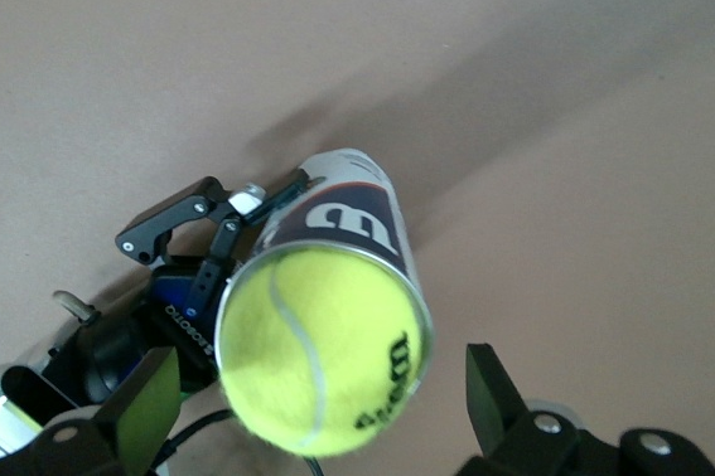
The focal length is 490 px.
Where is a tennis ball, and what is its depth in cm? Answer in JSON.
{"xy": [319, 334], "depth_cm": 15.8}
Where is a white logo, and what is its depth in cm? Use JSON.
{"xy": [349, 218], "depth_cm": 19.3}
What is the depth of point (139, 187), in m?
0.371
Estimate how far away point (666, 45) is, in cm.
33.3
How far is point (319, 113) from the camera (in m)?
0.352
